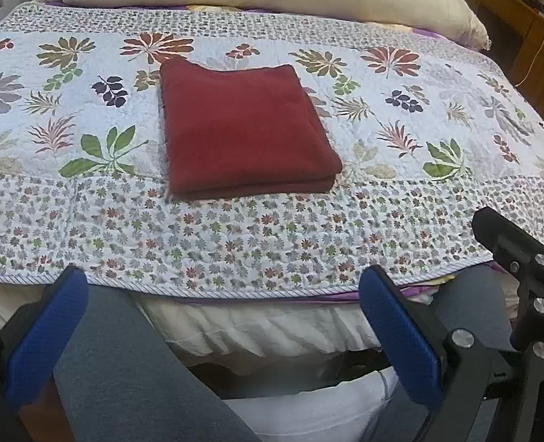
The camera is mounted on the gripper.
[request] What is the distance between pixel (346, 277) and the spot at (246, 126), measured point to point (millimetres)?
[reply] 248 mm.
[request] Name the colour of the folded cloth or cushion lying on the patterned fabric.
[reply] Dark red
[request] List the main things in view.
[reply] Dark red cushion-like item, patterned bedding, white cloth, gripper fingers, black robot parts
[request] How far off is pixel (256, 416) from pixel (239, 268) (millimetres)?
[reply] 184 mm.
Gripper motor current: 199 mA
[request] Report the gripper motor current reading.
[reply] 199 mA
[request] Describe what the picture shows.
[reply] A dark red, cushion-like item lies on bedding printed with leaves and flowers, with blue-and-grey gripper fingers in the foreground and white cloth hanging below.
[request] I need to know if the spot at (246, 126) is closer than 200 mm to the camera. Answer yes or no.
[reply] No.
